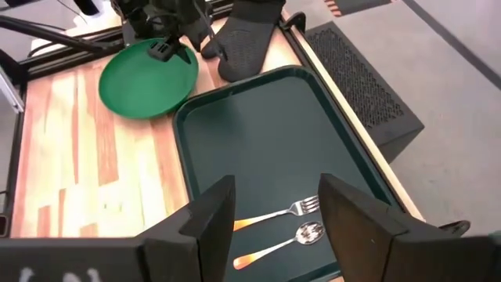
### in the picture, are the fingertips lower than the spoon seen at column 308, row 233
No.

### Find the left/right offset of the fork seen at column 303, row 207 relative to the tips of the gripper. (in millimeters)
Looks like 88 mm to the right.

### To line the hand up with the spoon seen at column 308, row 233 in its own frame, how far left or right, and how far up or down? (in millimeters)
The gripper should go 93 mm to the right and 262 mm down.

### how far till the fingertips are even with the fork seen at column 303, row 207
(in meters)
0.312 m in the pointing direction.

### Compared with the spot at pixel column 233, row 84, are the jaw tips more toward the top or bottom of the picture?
The jaw tips are closer to the bottom edge than the spot at pixel column 233, row 84.

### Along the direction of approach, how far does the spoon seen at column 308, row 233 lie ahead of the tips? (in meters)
That'd be 0.275 m.

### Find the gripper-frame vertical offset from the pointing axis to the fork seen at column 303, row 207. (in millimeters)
In the gripper's own frame, the vertical correction needed to align with the fork seen at column 303, row 207 is 231 mm down.

